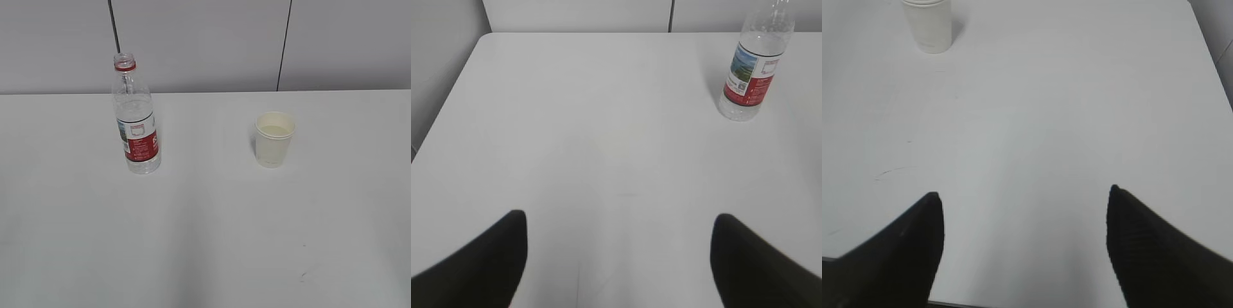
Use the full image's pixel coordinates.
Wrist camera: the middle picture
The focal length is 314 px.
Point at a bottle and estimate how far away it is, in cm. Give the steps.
Position in the image: (755, 70)
Opposite edges: (735, 51), (776, 66)
Span in pixels = √((776 − 735)² + (66 − 51)²) = 44 px
True span ≈ 5.6 cm
Depth = focal length × true span ÷ span in pixels = 314 × 5.6 ÷ 44 = 40.0 cm
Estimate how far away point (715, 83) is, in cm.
55.3
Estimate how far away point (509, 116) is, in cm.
49.9
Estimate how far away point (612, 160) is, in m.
0.43
